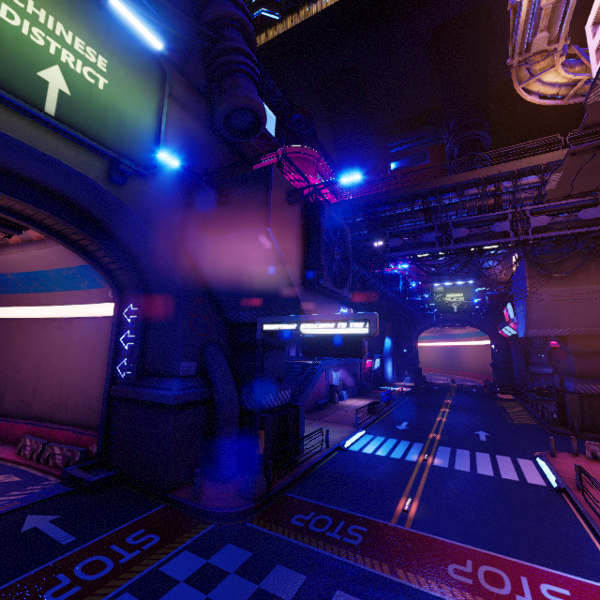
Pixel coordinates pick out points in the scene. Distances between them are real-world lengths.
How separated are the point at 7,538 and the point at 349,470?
13195mm

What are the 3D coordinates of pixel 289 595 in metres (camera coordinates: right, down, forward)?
(-0.27, 7.39, 7.49)

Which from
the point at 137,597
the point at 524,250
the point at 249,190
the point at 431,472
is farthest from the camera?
the point at 524,250

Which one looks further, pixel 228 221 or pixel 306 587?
pixel 228 221

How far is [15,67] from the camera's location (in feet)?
28.3

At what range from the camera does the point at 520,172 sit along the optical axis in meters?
21.3

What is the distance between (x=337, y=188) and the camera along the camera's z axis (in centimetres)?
5606

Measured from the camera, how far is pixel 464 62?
59.1 metres

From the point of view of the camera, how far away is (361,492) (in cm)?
1298

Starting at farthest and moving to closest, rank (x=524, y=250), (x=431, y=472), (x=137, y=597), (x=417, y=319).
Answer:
(x=417, y=319) > (x=524, y=250) > (x=431, y=472) > (x=137, y=597)

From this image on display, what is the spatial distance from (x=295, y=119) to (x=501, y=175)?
35.1 metres

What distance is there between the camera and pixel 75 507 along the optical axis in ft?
37.2

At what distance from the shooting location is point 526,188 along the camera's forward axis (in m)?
21.6

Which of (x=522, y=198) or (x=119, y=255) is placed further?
(x=522, y=198)

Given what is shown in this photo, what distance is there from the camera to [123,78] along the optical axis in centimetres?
1148

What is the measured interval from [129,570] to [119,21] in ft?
60.7

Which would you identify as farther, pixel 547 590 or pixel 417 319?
pixel 417 319

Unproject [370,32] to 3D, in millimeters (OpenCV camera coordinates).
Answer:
(14289, -54033, 60562)

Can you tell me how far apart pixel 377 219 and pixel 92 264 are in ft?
71.2

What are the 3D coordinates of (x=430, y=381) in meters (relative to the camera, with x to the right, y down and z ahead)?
(27.04, 16.77, 62.03)

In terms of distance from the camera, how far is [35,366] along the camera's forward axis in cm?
1925

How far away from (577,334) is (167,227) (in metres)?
31.3

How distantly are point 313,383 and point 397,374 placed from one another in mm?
33218
